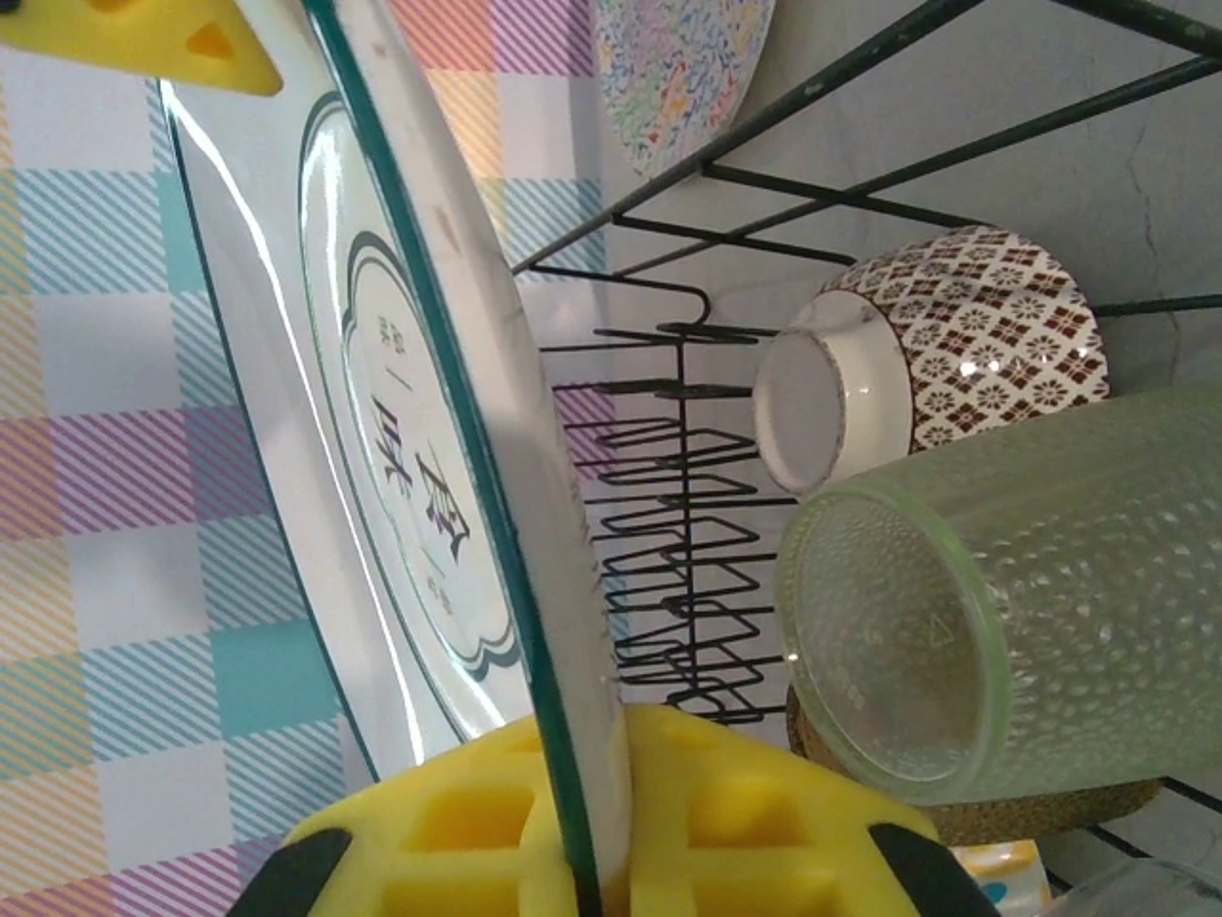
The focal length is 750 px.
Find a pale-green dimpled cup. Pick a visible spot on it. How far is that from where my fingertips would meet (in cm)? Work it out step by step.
Where the fingertips would meet: at (606, 745), depth ~ 9.3 cm
Pale-green dimpled cup: at (1012, 593), depth ~ 10.9 cm
Forward = object depth - fingertip depth = 10.9 - 9.3 = 1.6 cm
Right of the fingertips ~ 6.0 cm
Down from the fingertips ~ -1.6 cm
Total distance = sqrt(forward**2 + right**2 + down**2) = sqrt(1.6**2 + 6.0**2 + (-1.6)**2) = 6.4 cm
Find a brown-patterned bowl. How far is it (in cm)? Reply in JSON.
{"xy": [955, 346], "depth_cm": 20.3}
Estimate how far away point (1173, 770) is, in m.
0.125
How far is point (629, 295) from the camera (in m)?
0.597
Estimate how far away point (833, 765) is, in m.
0.205
